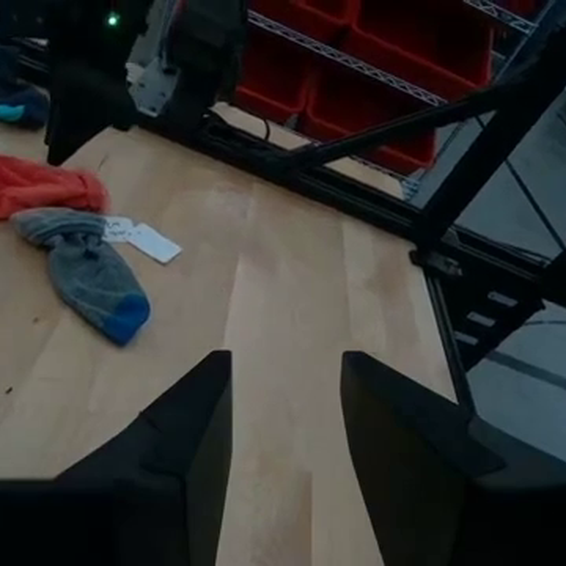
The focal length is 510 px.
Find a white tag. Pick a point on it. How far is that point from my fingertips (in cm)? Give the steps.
Where the fingertips would meet: at (289, 376), depth ≈ 11.0 cm
White tag: at (147, 238), depth ≈ 49.6 cm
Ahead = object depth - fingertip depth = 49.6 - 11.0 = 38.6 cm
Right of the fingertips ≈ -10.3 cm
Down from the fingertips ≈ -6.7 cm
Total distance = √(ahead² + right² + down²) = √(38.6² + (-10.3)² + (-6.7)²) = 40.5 cm
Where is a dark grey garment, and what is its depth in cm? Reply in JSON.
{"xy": [101, 291], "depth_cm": 40.6}
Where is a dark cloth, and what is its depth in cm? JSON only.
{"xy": [16, 104], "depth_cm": 54.2}
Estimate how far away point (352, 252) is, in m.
0.628
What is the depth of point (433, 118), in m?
0.609
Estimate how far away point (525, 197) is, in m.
3.464
